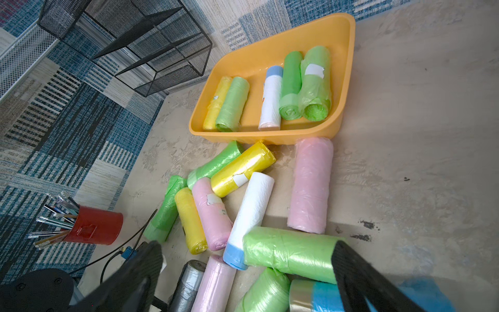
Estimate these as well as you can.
How far in front of the end effector tip, along its axis, is the green roll @ (231, 111)? In cm, please. ~35.9 centimeters
Should the end effector go left or right so it's aligned with the pink roll @ (307, 219)? right
Checking: how far is the pink roll @ (307, 219) from my camera right now? In cm, please. ~24.0 centimeters
